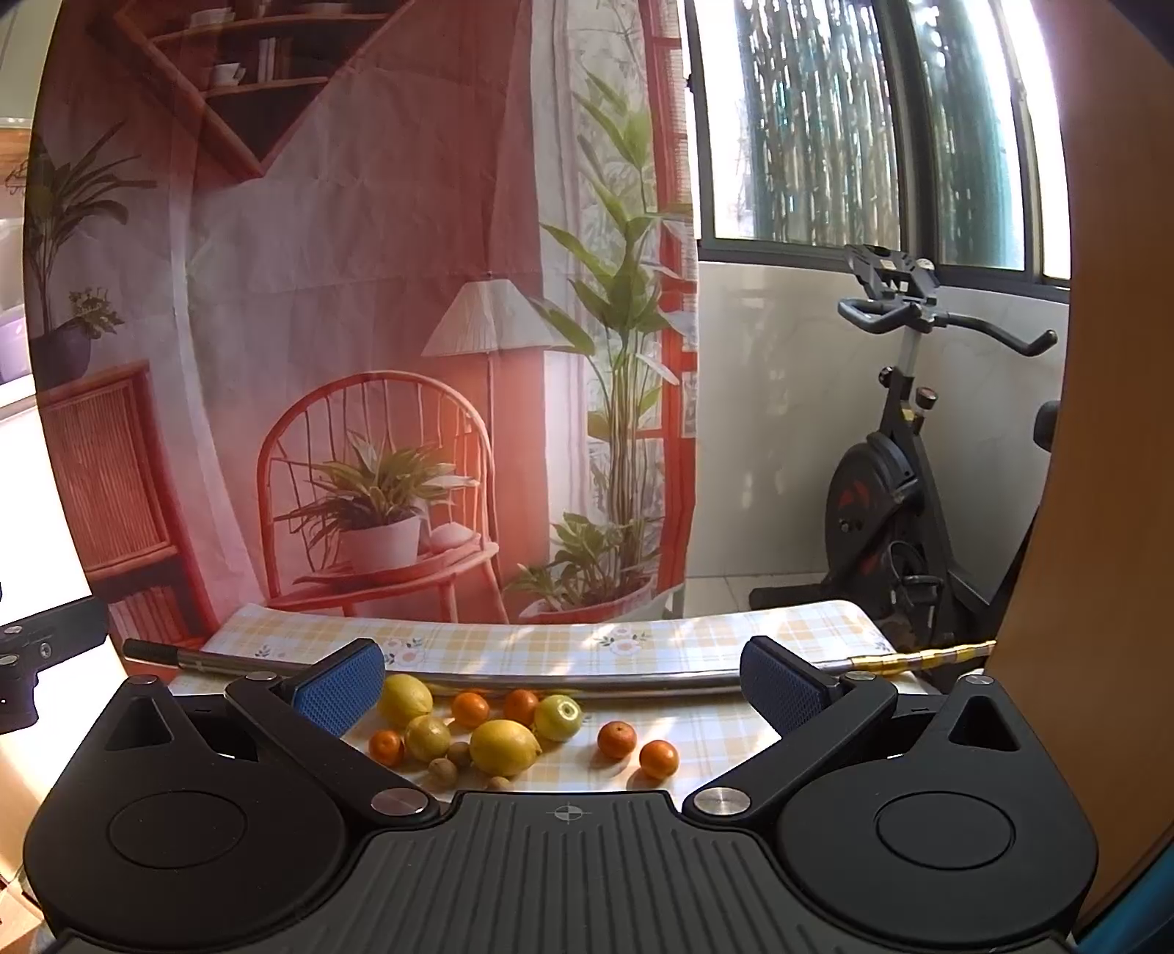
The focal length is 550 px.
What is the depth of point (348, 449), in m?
0.81
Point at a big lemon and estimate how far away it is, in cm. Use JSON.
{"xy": [503, 746], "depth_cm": 45.4}
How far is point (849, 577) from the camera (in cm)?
132.9
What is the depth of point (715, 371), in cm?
147.6
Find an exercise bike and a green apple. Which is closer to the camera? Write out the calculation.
Exercise bike: pixel (886, 571), depth ~ 86.5 cm
Green apple: pixel (556, 717), depth ~ 49.9 cm
Compare the depths: 49.9 < 86.5
Closer to the camera: green apple
